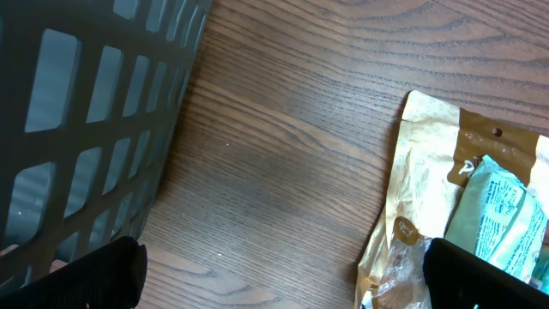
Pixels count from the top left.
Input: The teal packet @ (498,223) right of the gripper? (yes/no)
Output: Yes
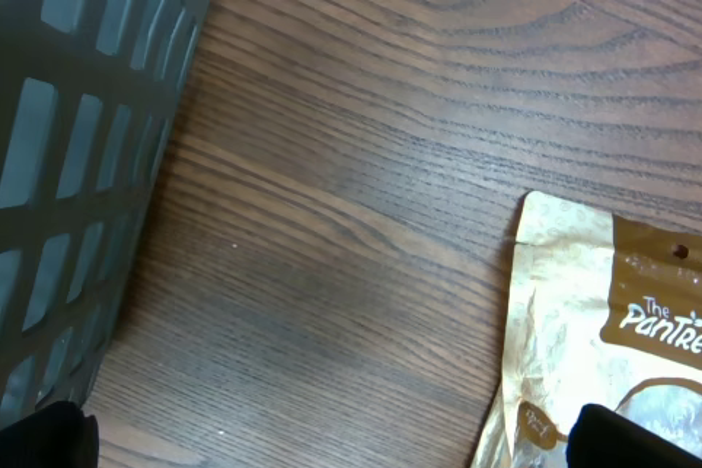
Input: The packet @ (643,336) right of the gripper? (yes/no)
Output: Yes
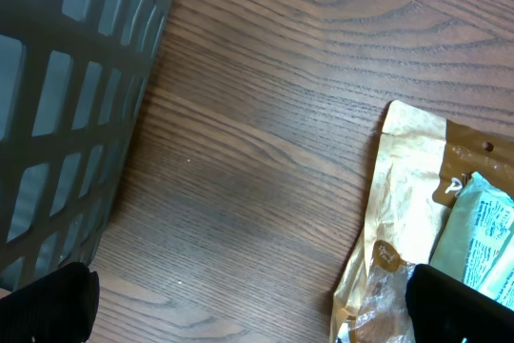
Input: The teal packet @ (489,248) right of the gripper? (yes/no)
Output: Yes
